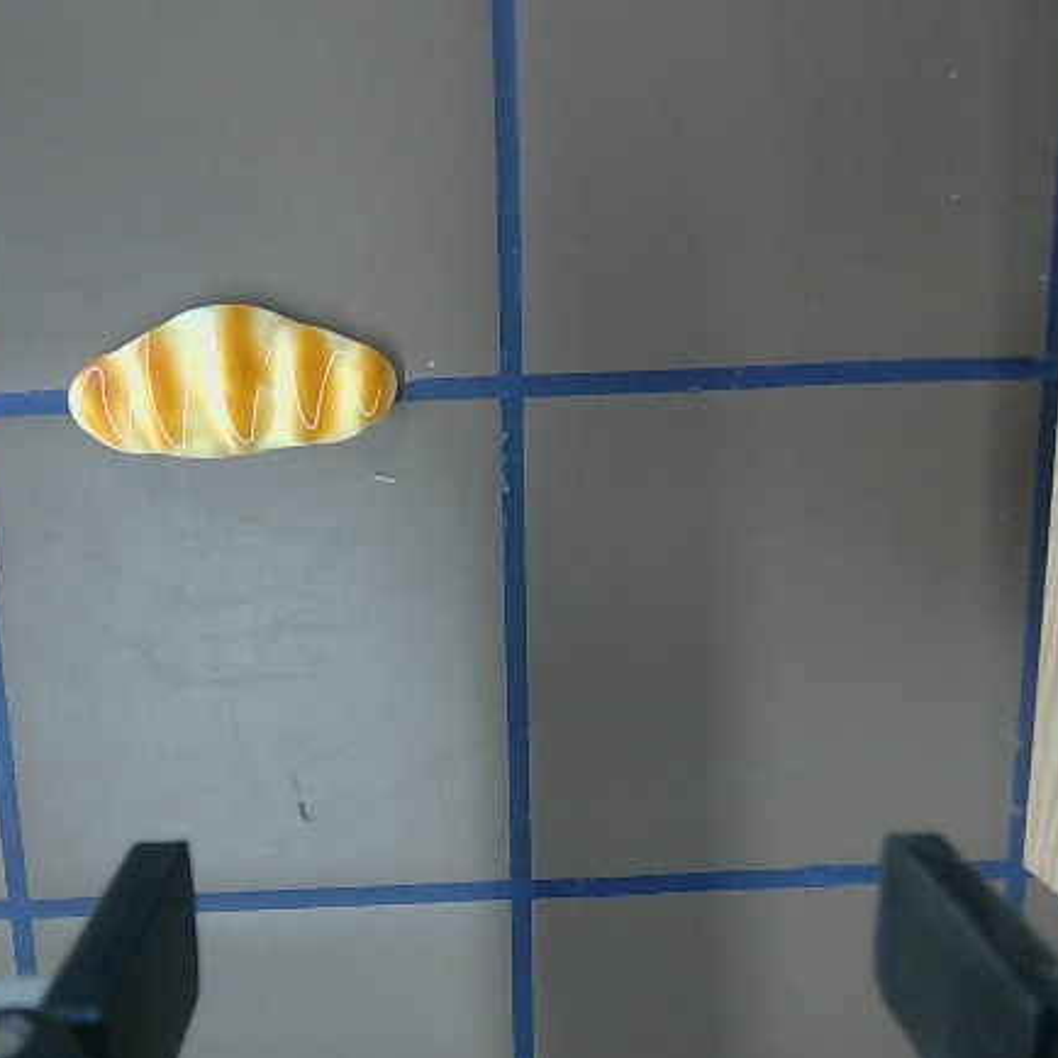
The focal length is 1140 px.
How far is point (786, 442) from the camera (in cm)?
50.9
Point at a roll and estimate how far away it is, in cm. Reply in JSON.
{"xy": [237, 386], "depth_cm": 46.9}
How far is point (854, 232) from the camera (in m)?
0.49
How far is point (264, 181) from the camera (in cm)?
48.4
